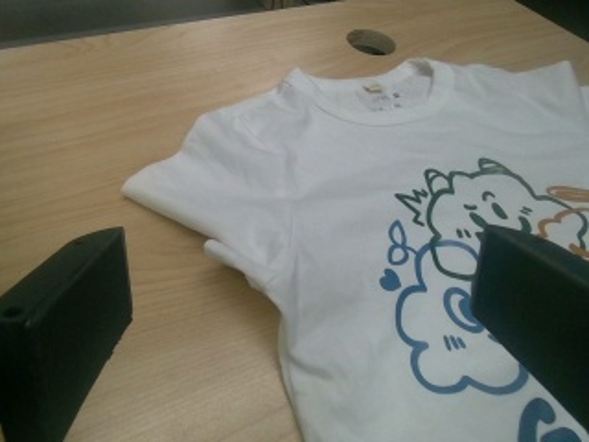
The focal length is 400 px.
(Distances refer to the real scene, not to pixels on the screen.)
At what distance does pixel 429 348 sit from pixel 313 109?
193 mm

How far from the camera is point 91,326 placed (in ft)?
0.23

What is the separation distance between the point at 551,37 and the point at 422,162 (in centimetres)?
30.6

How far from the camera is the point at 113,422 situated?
0.16m

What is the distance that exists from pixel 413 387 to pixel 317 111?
0.21 metres

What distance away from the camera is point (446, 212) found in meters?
0.27

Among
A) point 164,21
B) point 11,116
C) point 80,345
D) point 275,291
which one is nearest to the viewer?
point 80,345

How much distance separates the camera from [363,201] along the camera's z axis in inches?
10.34

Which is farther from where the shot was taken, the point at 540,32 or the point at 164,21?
the point at 164,21

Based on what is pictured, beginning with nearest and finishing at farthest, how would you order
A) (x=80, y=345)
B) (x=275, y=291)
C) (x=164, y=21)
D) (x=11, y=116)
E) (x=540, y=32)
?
(x=80, y=345) → (x=275, y=291) → (x=11, y=116) → (x=540, y=32) → (x=164, y=21)

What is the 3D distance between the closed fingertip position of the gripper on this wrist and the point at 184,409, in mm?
106

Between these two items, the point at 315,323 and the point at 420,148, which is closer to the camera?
the point at 315,323

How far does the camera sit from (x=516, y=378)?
0.668ft

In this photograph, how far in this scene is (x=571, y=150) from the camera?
13.15 inches

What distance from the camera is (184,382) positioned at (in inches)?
7.01

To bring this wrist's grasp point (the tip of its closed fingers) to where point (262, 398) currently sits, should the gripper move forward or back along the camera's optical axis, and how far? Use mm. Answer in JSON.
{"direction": "forward", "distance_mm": 66}

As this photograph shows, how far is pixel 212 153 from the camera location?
0.862ft

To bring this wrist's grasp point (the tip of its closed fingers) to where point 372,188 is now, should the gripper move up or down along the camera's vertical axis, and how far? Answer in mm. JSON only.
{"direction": "up", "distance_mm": 29}

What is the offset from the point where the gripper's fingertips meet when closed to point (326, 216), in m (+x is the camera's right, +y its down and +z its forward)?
(0.020, -0.010, 0.136)

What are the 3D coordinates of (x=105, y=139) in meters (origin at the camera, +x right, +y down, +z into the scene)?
(-0.129, -0.056, 0.263)

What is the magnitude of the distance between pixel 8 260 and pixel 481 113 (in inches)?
14.01

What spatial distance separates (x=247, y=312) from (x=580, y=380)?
0.504 ft

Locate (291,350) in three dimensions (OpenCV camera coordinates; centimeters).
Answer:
(-0.2, 6.3, 19.5)

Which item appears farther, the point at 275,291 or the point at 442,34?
the point at 442,34

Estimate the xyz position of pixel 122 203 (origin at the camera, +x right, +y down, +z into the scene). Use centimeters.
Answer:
(-10.4, -1.1, 23.3)

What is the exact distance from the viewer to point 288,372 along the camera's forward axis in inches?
7.44

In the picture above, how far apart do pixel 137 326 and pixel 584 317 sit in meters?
0.18
